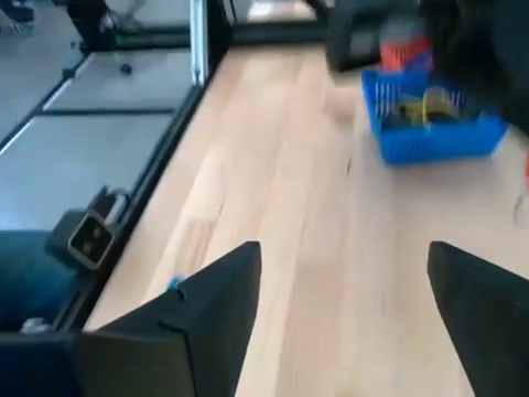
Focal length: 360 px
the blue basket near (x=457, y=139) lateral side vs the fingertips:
right
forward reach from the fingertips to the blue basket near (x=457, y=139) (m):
0.281
